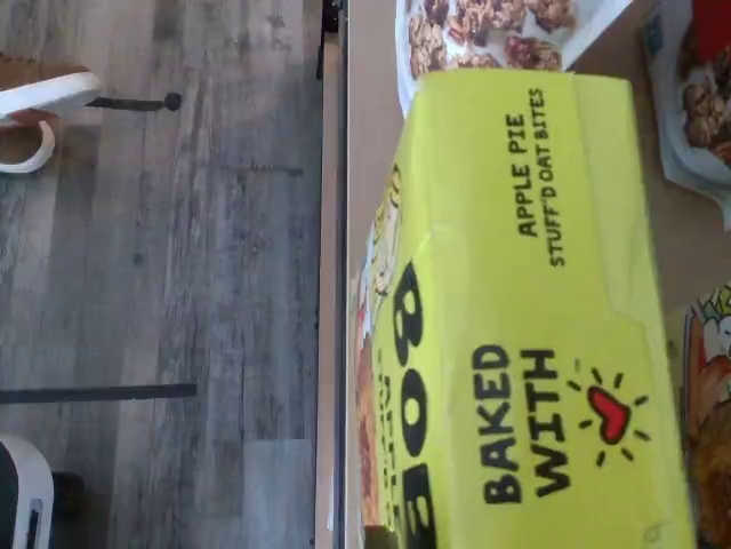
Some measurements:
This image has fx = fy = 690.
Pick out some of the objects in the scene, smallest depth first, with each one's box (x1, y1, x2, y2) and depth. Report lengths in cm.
- granola bag: [395, 0, 632, 116], 28.0 cm
- granola bag: [642, 0, 731, 230], 30.1 cm

